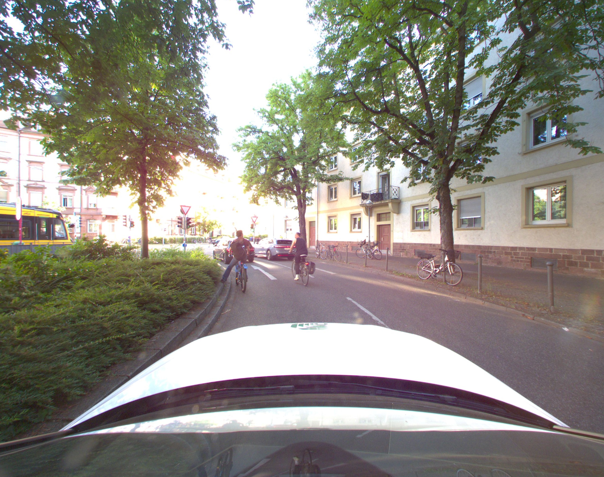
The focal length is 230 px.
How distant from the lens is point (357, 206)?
19.6 meters

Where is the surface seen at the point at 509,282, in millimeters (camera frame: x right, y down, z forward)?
(6312, 1396, 6998)

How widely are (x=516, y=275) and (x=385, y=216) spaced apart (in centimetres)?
965

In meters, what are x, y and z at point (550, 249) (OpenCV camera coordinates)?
(9.17, 0.45, 8.50)

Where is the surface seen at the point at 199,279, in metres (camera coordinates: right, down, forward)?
(-2.36, 0.93, 5.01)

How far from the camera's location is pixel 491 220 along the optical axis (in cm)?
1060

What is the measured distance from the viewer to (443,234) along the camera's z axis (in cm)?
909

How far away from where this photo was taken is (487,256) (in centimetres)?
1072

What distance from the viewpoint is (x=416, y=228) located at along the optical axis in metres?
14.9

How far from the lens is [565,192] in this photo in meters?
8.07

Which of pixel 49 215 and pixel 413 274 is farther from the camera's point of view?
pixel 49 215

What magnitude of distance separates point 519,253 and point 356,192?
12.4 metres

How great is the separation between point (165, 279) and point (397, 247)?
1480cm

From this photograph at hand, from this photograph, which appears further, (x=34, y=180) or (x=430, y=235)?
(x=34, y=180)

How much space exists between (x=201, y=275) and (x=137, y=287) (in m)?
1.65

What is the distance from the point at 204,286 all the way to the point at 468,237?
12.6m

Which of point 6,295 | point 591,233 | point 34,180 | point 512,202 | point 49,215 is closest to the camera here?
point 6,295

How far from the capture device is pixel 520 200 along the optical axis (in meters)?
9.50

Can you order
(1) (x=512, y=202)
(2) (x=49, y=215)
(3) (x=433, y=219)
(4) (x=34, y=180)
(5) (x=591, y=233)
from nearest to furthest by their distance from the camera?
(5) (x=591, y=233)
(1) (x=512, y=202)
(3) (x=433, y=219)
(2) (x=49, y=215)
(4) (x=34, y=180)

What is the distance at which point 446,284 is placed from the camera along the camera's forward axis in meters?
7.07

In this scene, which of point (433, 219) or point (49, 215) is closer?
point (433, 219)

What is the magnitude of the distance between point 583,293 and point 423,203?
9165 millimetres

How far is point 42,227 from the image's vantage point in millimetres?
15609
